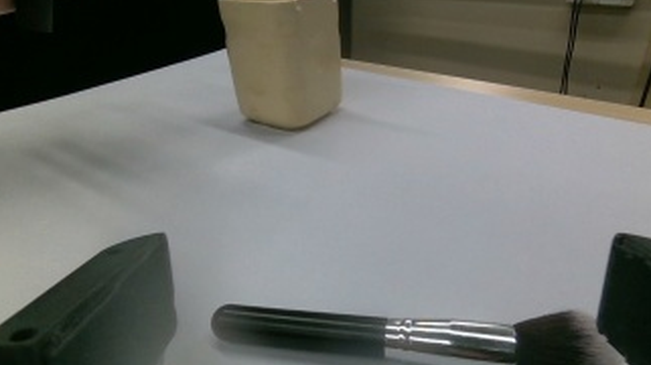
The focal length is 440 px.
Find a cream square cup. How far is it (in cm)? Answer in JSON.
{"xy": [278, 19], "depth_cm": 33.9}
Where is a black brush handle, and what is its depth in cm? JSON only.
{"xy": [295, 329], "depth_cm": 18.8}
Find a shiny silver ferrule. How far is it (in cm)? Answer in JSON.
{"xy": [455, 345], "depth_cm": 17.4}
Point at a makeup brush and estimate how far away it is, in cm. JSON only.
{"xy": [550, 347], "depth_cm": 16.2}
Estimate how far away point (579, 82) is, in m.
1.344
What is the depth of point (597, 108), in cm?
45.3
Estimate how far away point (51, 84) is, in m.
0.732
